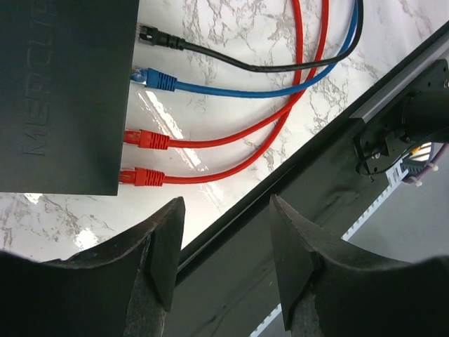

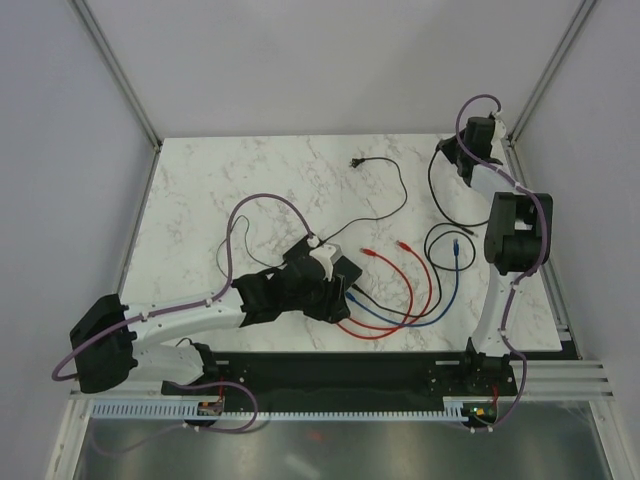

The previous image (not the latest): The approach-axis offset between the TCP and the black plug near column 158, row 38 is 11.4 centimetres.
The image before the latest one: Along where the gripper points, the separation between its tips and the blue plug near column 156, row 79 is 9.4 centimetres.
